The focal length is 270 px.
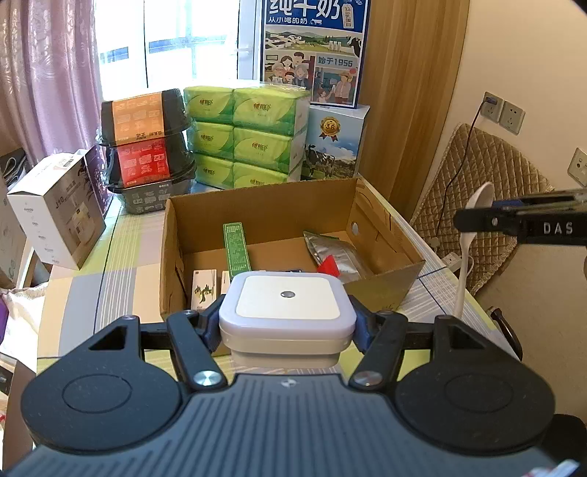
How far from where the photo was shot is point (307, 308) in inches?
4.51

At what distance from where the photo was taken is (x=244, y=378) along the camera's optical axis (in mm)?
60

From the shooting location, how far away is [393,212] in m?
0.637

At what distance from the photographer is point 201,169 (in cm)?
63.3

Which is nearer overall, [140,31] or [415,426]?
[415,426]

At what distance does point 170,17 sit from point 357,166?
4.566ft

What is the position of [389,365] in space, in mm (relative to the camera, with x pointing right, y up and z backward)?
(28, -36, -65)

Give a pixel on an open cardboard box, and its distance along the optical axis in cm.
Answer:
[257,198], 45.1 cm

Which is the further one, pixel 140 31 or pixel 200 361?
pixel 140 31

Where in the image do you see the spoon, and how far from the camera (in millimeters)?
[477,198], 176 millimeters

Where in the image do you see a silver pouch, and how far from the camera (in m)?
(338, 257), 0.445 m

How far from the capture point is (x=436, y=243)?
0.944m

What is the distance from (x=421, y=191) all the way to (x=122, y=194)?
1101 mm

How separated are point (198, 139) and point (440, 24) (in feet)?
2.740

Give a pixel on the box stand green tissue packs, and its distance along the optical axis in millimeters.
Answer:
(250, 136), 532 millimeters

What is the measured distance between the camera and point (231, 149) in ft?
1.861

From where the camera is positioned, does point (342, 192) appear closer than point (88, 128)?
Yes

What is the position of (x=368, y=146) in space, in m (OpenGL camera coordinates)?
(0.259, 0.280, -0.829)

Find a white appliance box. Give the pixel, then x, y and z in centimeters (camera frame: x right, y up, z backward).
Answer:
(59, 217), at (-39.9, 2.9, -35.2)

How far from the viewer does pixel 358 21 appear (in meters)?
0.438

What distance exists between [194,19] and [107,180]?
1.303 m

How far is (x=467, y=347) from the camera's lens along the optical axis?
7.3 cm

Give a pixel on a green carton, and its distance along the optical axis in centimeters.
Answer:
(237,246), 40.3 centimeters
